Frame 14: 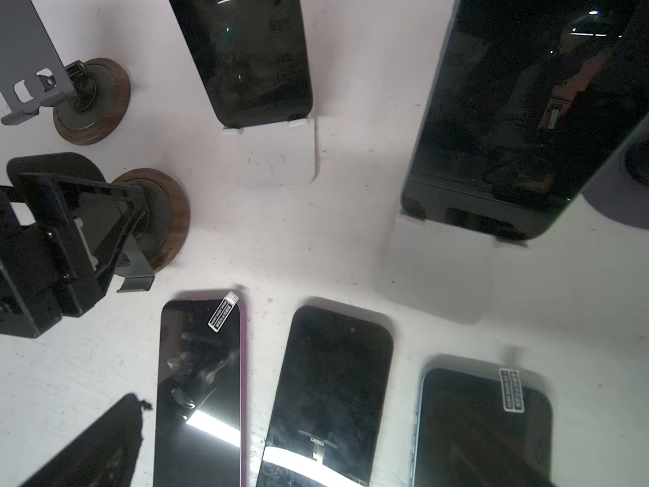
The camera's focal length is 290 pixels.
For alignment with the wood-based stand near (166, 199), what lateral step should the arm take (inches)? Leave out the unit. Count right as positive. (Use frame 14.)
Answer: -4.2
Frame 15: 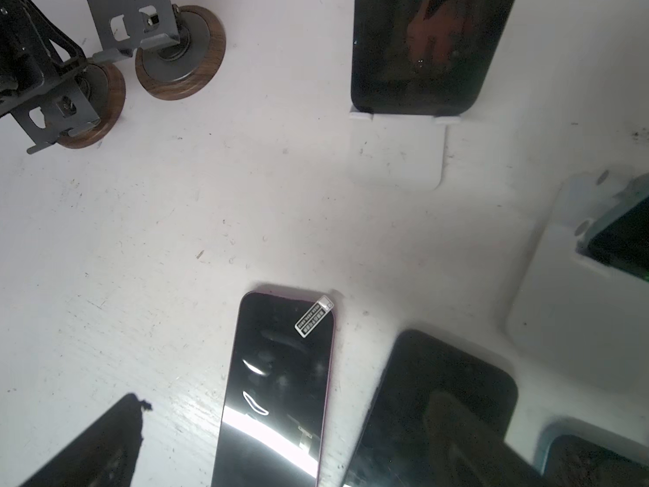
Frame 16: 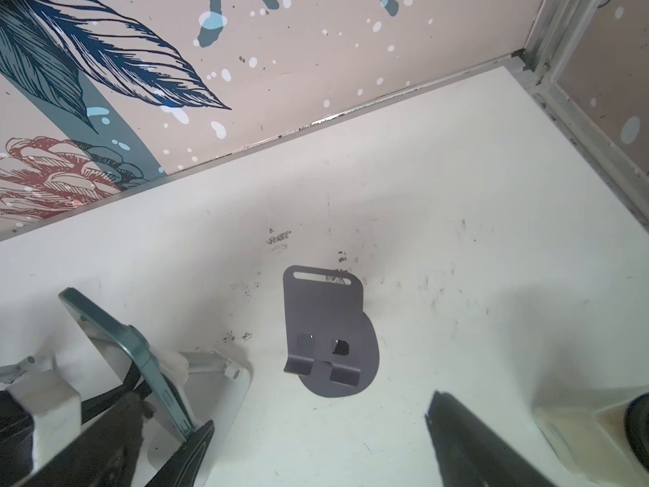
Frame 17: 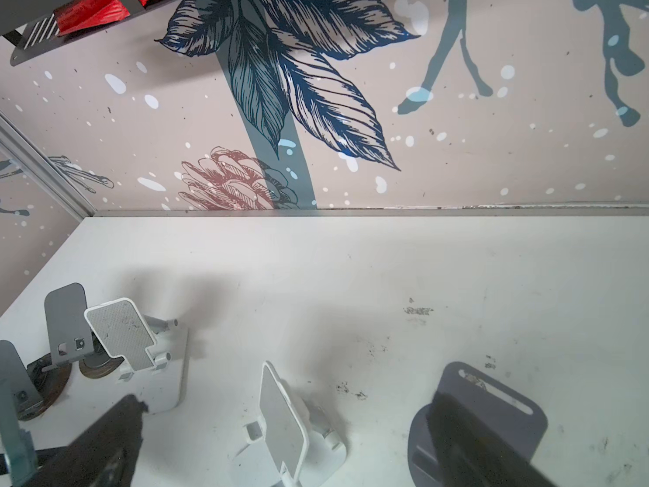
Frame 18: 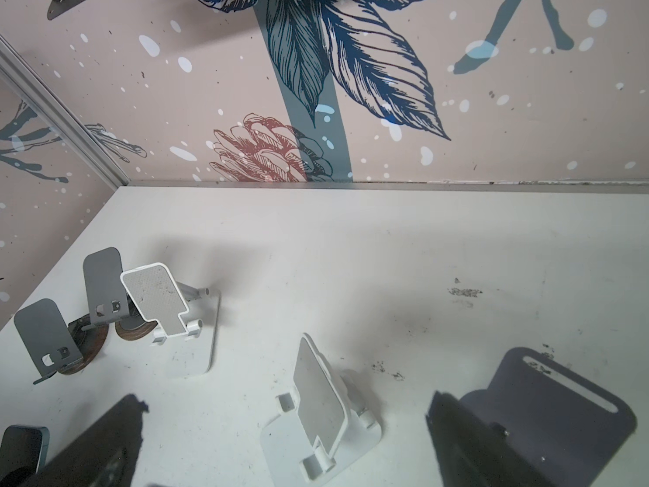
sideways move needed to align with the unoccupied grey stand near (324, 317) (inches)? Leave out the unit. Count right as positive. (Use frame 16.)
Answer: 1.0
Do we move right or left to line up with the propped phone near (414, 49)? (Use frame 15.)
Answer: right
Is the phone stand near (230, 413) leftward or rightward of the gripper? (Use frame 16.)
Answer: left
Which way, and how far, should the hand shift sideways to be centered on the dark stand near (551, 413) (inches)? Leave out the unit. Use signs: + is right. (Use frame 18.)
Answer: 6.1
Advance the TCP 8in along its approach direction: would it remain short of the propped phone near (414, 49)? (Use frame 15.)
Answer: No.
